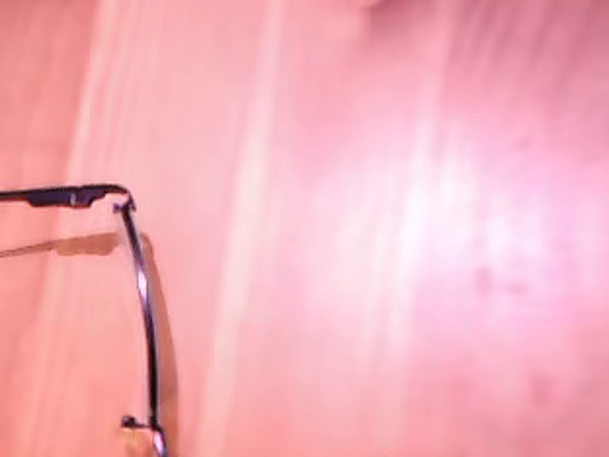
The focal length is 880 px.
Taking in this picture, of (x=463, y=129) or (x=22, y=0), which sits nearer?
(x=463, y=129)

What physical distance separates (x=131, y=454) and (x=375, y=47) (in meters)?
0.117

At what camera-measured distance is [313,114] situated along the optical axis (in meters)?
0.224

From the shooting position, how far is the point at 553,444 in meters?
0.196

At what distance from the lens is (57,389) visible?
0.213 m

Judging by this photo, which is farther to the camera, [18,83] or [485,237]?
[18,83]

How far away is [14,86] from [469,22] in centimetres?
11.9

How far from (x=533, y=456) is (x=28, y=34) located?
16.9 centimetres

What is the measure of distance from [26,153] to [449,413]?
12.7 cm

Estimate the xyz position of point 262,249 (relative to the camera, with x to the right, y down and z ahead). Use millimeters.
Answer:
(-10, 5, 216)

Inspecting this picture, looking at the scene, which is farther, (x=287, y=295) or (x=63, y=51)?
(x=63, y=51)

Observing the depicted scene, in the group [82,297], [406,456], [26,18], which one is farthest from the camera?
[26,18]

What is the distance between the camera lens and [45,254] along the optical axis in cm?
22.3

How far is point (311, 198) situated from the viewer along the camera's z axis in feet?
0.716

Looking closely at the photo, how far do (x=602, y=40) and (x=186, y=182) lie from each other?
0.342 ft

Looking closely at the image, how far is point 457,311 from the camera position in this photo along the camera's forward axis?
20.6 centimetres

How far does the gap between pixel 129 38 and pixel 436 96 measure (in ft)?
0.269

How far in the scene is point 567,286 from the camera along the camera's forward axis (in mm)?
205

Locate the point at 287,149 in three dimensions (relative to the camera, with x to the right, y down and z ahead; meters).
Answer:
(-0.004, -0.020, 0.222)

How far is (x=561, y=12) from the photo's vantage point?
222 mm

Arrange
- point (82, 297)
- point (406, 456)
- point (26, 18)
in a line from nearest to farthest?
point (406, 456)
point (82, 297)
point (26, 18)

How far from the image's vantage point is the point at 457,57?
223 millimetres

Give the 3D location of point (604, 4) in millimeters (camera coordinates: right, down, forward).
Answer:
(70, -52, 222)
